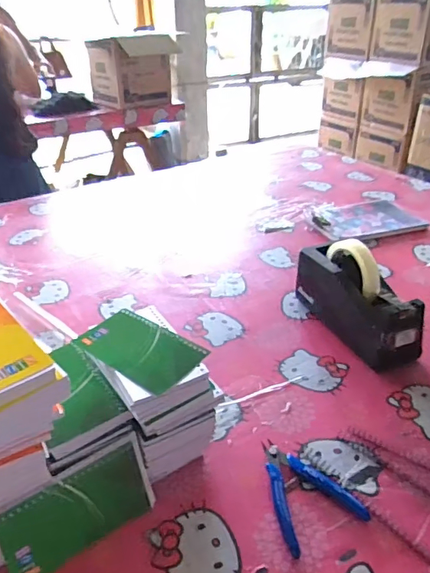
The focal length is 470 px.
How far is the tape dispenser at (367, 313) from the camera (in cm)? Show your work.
Edges: (304, 247), (416, 359)
Real size parallel to the image plane ≈ 22.4 cm
Size in pixels = √((416 − 304)² + (359 − 247)²) = 158 px
Distance = focal length × real size ÷ size in pixels = 470 × 22.4 ÷ 158 = 66.6 cm
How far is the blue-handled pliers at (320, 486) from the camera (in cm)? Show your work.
Edges: (263, 444), (369, 520)
Real size parallel to the image plane ≈ 13.2 cm
Size in pixels = √((369 − 263)² + (520 − 444)²) = 130 px
Distance = focal length × real size ÷ size in pixels = 470 × 13.2 ÷ 130 = 47.7 cm
